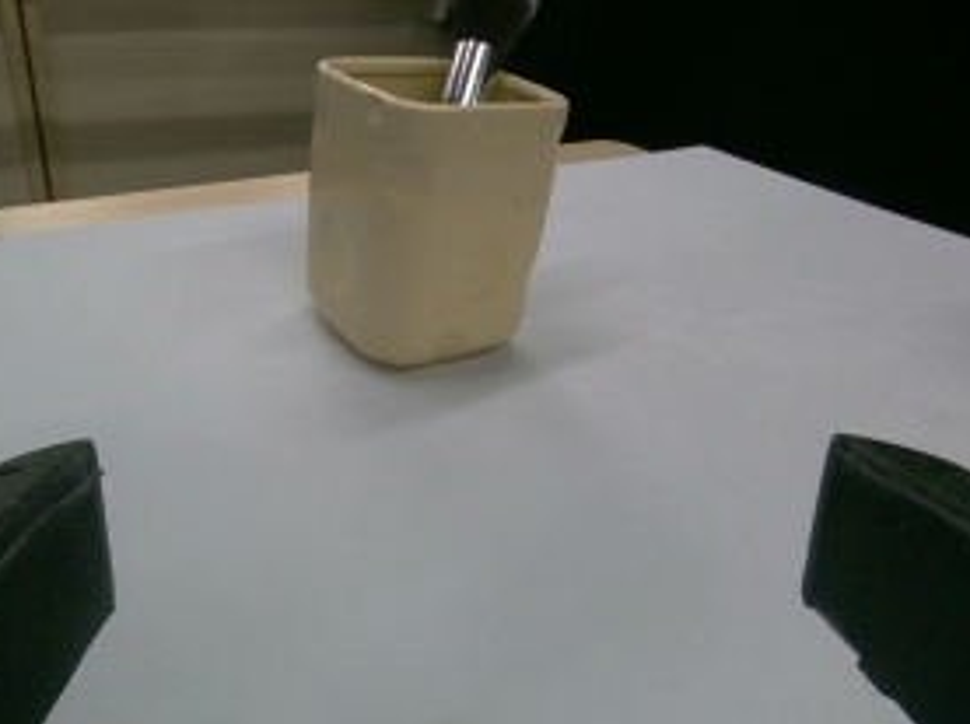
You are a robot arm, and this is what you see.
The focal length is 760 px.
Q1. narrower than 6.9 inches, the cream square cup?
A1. yes

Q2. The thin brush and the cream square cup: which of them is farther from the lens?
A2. thin brush

